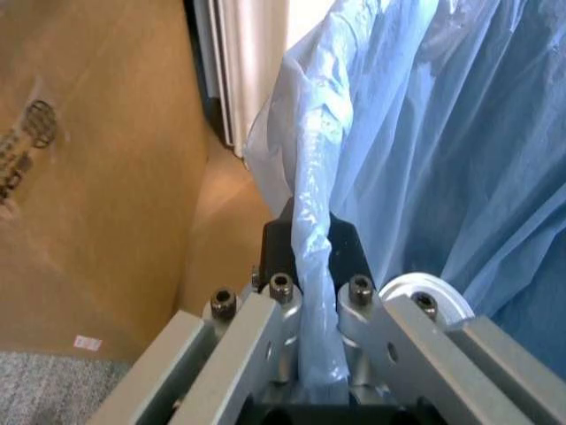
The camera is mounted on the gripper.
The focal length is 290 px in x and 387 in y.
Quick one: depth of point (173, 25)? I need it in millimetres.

About 387 mm

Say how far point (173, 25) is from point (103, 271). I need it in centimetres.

About 25.9 cm

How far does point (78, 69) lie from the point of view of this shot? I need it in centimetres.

About 22.5 cm

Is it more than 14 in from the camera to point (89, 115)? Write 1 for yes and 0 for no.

0

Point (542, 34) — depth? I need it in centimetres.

About 16.0 cm

